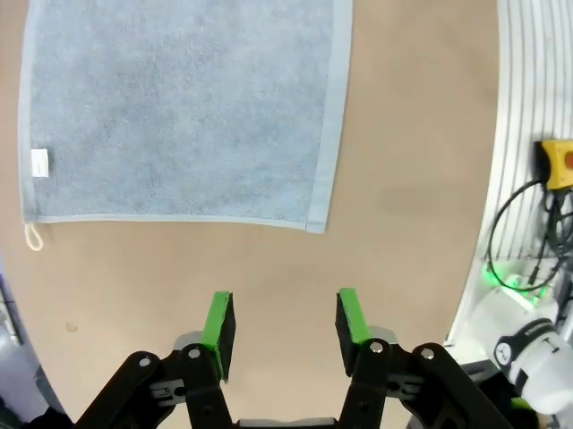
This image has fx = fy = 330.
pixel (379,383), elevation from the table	23.2 centimeters
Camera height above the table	29.6 centimeters
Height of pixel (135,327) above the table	0.0 centimeters
